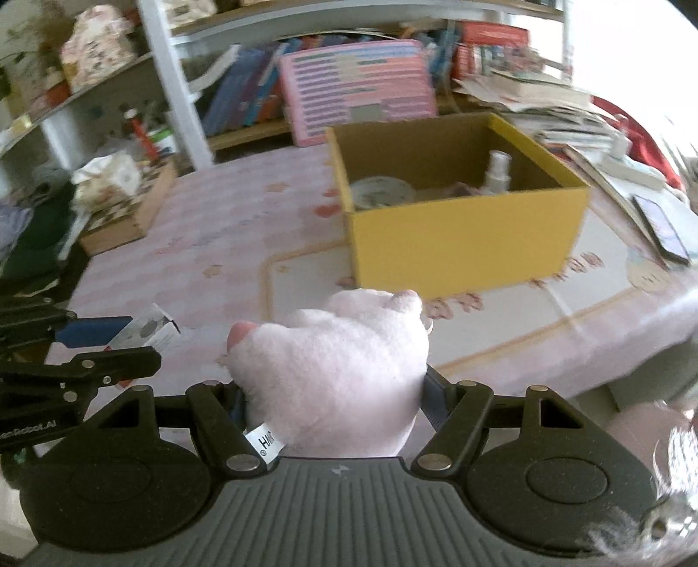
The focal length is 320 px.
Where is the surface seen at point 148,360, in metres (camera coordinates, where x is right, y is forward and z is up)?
(-0.094, 0.141, -0.035)

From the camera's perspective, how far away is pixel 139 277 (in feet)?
1.396

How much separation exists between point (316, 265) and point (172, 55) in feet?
1.777

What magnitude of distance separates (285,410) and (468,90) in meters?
0.749

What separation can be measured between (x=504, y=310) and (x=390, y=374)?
0.247 meters

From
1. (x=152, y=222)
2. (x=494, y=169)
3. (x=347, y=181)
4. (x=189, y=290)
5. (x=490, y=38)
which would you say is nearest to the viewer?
(x=494, y=169)

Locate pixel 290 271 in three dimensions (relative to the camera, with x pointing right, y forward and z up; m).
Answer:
(-0.055, 0.382, 0.022)

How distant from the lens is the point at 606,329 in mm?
258

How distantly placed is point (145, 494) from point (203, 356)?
294 millimetres

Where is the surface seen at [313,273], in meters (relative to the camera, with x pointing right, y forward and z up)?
(-0.028, 0.375, 0.020)

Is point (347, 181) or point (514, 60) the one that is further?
point (514, 60)

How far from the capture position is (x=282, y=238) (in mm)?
428

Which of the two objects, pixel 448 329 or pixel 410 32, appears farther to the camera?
pixel 410 32

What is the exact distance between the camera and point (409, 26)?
1.865ft

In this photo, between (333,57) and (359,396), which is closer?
(359,396)

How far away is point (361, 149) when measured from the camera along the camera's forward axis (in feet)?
1.343

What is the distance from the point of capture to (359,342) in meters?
0.109

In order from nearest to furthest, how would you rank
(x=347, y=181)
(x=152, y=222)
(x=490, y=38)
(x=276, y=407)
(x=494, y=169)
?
(x=276, y=407) < (x=494, y=169) < (x=347, y=181) < (x=152, y=222) < (x=490, y=38)

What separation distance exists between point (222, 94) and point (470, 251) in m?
0.669

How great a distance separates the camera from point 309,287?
360 millimetres

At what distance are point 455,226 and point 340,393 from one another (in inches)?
7.97

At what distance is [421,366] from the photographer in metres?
0.114

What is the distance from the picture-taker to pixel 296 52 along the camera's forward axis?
0.557 metres
